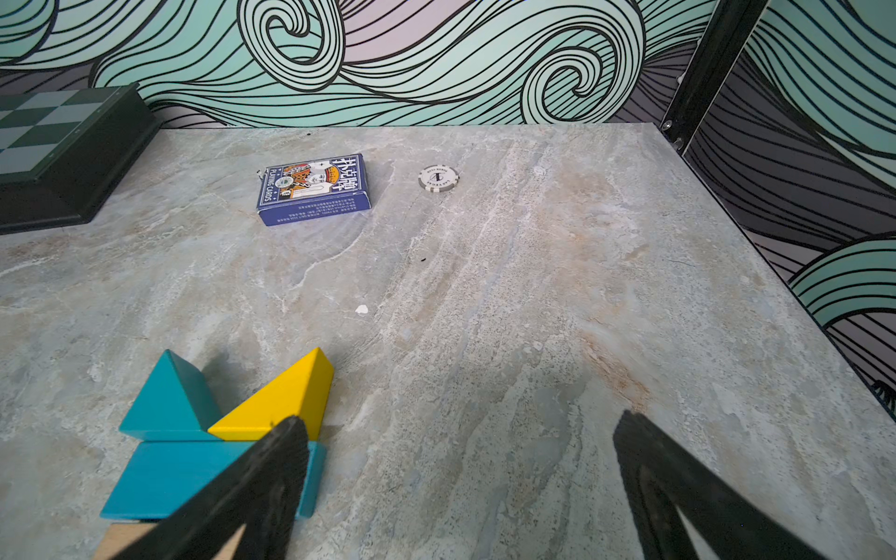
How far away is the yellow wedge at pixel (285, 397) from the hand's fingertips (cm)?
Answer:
10.9 centimeters
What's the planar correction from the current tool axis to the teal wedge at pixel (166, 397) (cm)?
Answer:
14.6 centimeters left and 3.3 centimeters down
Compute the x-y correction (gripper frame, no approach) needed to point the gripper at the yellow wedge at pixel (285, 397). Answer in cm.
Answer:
8.8 centimeters left and 3.5 centimeters down
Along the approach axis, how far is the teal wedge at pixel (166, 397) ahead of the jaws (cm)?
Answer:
5.2 centimeters
